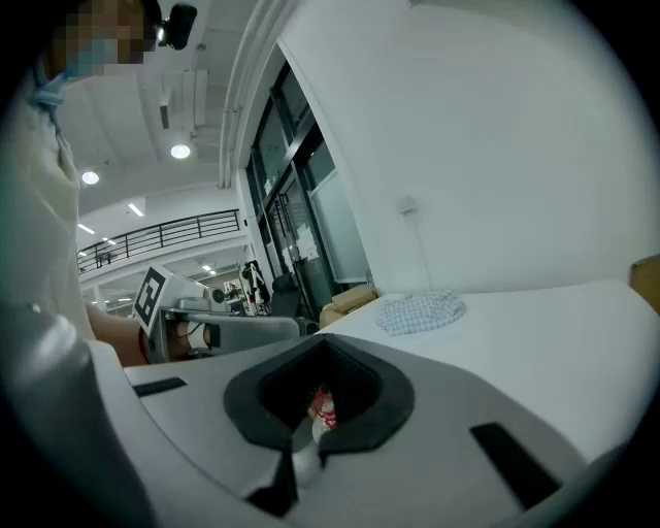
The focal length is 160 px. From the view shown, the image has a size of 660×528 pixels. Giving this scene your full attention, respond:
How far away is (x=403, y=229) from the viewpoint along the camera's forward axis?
83.2cm

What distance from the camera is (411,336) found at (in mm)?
462

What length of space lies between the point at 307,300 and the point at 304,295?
0.115 m

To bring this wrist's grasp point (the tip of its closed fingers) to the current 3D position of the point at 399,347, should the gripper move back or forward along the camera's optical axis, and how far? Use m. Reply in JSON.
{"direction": "forward", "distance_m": 0.328}

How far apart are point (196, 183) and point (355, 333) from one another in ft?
19.594

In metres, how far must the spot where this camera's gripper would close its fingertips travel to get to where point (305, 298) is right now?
2.732

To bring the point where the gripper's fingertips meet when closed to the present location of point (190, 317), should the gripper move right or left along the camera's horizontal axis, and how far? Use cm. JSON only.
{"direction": "left", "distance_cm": 10.5}

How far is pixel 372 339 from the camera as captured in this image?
53.8 centimetres

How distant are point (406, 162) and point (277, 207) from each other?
8.156ft

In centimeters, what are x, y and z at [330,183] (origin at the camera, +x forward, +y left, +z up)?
(169.0, -4.8, 87.7)

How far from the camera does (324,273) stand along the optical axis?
7.127 ft

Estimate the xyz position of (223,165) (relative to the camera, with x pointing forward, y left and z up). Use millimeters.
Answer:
(3640, 2997, 2723)

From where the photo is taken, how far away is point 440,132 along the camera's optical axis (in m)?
0.515

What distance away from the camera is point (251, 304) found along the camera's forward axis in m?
3.808

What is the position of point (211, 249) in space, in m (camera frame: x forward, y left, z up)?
(3.899, 3.296, 0.287)

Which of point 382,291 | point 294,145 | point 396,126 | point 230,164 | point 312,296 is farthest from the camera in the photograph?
point 230,164

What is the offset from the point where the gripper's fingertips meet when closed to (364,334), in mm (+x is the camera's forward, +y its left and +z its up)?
(489, -164, -259)

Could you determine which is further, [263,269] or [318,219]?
[263,269]

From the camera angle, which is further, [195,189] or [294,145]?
[195,189]

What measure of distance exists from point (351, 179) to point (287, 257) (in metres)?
2.319

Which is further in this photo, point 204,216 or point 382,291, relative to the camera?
point 204,216

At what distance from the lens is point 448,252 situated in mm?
661

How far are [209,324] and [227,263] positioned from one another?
5.381 meters

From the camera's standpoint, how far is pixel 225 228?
13.642ft

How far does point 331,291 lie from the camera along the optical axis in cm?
202.2

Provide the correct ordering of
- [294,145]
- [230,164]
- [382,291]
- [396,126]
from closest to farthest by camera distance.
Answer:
[396,126] → [382,291] → [294,145] → [230,164]

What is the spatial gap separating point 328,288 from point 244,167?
436.1 centimetres
